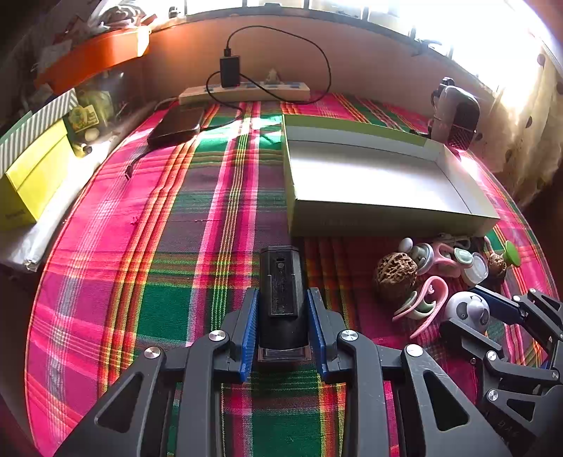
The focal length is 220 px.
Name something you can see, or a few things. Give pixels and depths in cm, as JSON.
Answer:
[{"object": "plaid counter", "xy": [158, 246], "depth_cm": 14.7}]

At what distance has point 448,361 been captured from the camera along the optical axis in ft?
0.33

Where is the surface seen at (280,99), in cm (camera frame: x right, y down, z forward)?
(-0.2, -25.5, 33.9)

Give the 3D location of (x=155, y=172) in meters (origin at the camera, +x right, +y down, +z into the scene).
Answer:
(-0.139, -0.074, 0.202)

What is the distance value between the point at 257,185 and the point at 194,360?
0.517 feet

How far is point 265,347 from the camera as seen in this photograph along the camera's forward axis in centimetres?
9.9

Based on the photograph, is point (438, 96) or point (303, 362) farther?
point (438, 96)

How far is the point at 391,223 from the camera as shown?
147mm

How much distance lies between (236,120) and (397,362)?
0.33 metres

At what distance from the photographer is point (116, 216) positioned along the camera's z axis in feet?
0.53

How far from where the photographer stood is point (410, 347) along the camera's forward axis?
66 mm

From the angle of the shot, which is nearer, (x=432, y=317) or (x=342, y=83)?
(x=432, y=317)

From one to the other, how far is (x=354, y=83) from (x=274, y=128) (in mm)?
344

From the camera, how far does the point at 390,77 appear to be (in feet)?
1.27

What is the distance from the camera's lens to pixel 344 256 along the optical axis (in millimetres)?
151

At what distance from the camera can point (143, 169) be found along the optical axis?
20.5 cm

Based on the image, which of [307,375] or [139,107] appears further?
[139,107]

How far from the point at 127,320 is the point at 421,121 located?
0.66m
